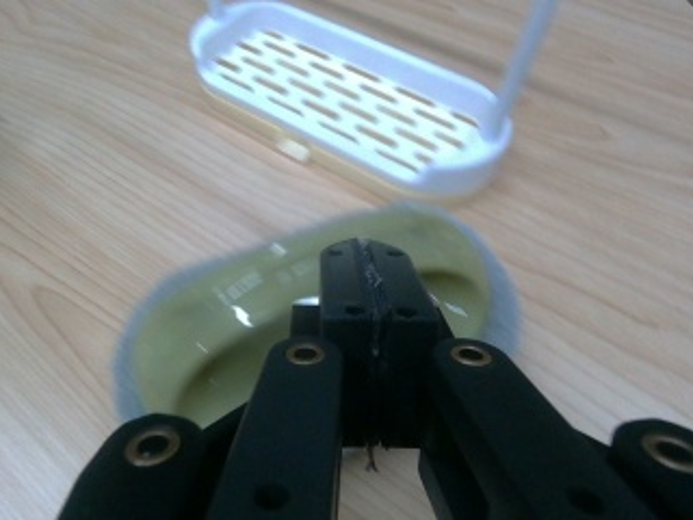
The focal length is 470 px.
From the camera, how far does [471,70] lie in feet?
0.883

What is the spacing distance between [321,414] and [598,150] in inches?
9.04

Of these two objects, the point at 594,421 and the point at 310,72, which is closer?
the point at 594,421

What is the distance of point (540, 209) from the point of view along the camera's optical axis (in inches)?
8.49

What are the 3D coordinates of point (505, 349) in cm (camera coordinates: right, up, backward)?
(5.8, -3.3, -17.8)

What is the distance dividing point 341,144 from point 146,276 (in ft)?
0.332

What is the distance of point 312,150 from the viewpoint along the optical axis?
0.220m

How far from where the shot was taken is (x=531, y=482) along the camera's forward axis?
0.051 meters

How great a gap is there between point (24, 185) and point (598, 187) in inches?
10.56

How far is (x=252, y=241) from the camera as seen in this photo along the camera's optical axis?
0.199 metres

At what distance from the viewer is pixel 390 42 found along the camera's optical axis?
0.923ft

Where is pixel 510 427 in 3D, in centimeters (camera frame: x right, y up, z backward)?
(2.0, -2.1, -5.9)

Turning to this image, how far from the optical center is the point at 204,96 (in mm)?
250

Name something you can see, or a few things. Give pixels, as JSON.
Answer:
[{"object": "dish", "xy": [213, 334]}]

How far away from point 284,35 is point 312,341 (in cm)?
22.9

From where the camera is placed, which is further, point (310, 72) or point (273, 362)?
point (310, 72)

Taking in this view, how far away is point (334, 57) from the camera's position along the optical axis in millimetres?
249

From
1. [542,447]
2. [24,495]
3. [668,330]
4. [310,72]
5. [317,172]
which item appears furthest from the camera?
[310,72]
